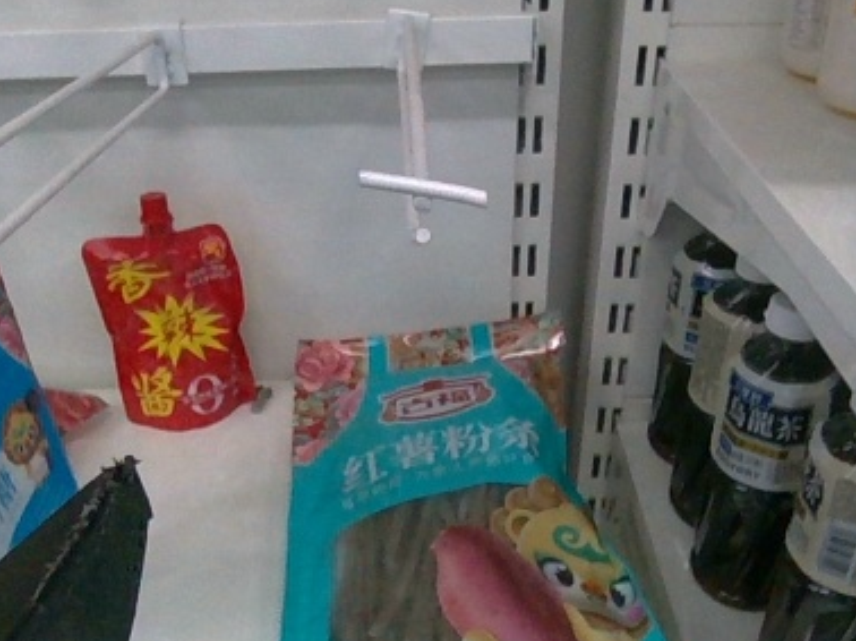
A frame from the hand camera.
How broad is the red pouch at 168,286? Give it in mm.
92
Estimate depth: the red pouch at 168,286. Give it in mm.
603
